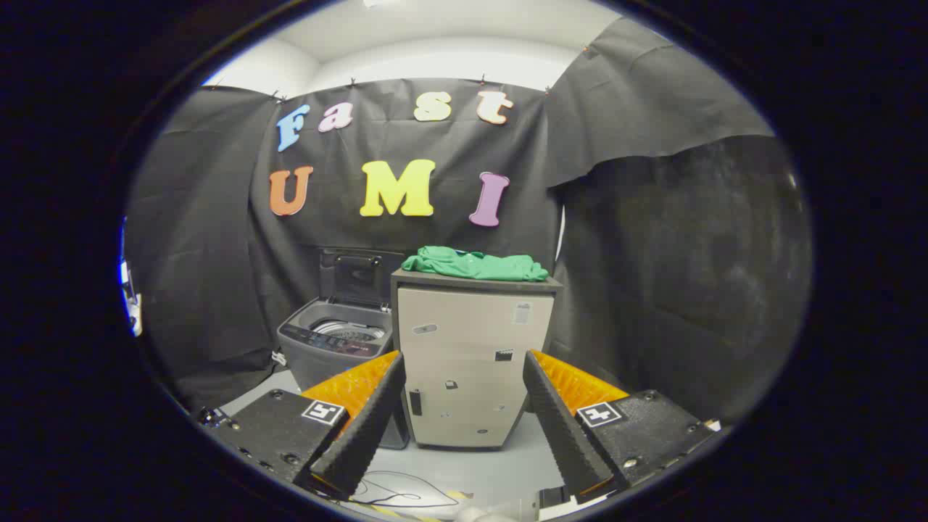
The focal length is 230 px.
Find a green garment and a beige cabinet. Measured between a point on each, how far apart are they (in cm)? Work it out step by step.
Green garment: at (475, 264), depth ≈ 58.1 cm
Beige cabinet: at (472, 362), depth ≈ 55.5 cm
Difference across the image ≈ 28.8 cm
Depth difference = 58.1 - 55.5 = 2.6 cm
Straight-line distance = √(difference across the image² + depth difference²) = √(28.8² + 2.6²) = 28.9 cm
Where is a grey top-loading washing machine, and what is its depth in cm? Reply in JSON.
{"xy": [335, 341], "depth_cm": 55.6}
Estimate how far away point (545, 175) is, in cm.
103.9
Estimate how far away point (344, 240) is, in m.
1.040
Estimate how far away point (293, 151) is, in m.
0.910
